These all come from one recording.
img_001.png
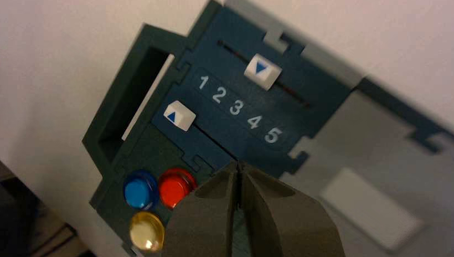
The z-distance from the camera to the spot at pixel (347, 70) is 13 centimeters.
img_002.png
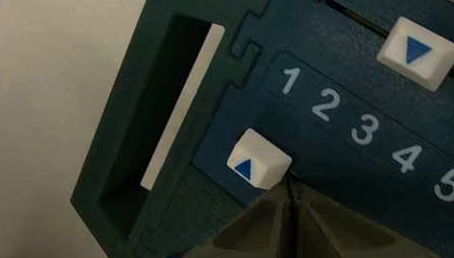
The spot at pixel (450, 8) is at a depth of 11 centimeters.
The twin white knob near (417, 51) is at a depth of 11 centimeters.
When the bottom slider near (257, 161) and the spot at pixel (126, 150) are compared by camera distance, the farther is the spot at pixel (126, 150).
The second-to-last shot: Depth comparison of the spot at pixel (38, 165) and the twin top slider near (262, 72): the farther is the spot at pixel (38, 165).
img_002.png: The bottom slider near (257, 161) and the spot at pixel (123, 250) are 9 centimeters apart.
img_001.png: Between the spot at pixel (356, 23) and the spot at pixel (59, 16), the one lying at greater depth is the spot at pixel (59, 16).
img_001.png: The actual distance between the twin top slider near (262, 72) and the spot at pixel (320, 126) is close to 5 centimeters.
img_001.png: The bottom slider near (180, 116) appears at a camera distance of 15 centimeters.
